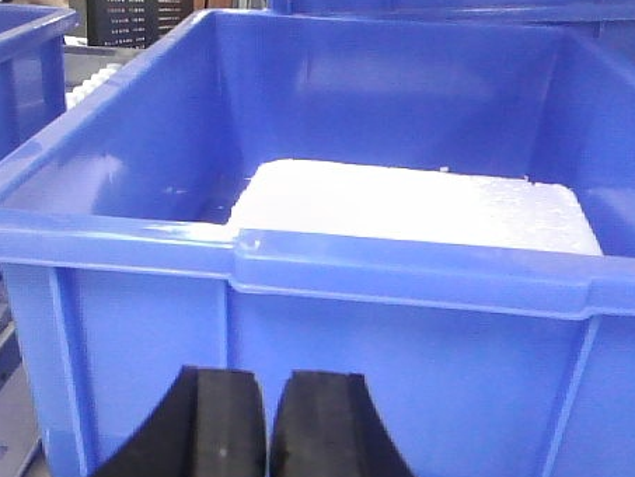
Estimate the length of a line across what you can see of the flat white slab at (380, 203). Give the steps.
True size: about 24.0 cm
Endpoints: (242, 194), (586, 217)
Size in pixels = sqrt((586 - 242)^2 + (217 - 194)^2) = 345 px
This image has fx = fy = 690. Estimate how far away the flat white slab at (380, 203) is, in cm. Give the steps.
Distance = focal length * true size / size in pixels = 690 * 24.0 / 345 = 48.0 cm
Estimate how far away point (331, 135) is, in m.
0.688
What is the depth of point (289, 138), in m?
0.696
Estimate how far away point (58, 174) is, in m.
0.331
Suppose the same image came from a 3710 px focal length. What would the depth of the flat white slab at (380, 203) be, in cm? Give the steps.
Distance = focal length * true size / size in pixels = 3710 * 24.0 / 345 = 258.1 cm
